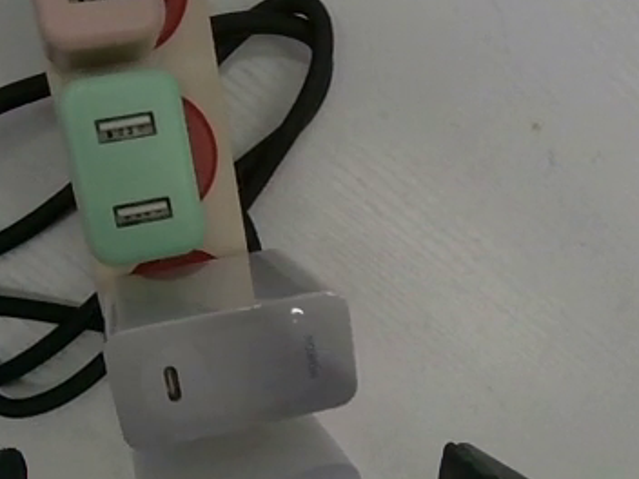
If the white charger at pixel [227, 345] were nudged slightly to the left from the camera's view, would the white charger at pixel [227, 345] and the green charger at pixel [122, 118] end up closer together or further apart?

closer together

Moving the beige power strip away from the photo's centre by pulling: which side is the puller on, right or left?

left

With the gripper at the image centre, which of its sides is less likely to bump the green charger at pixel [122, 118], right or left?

right

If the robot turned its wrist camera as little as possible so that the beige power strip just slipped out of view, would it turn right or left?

right

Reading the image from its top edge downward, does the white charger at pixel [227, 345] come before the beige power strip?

no

